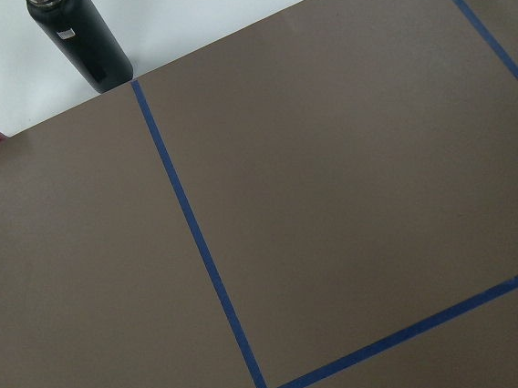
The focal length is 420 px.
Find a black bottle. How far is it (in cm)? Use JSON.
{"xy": [60, 5], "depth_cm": 48.3}
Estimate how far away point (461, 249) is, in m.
0.429
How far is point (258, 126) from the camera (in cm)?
50.0
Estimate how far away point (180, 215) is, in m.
0.483
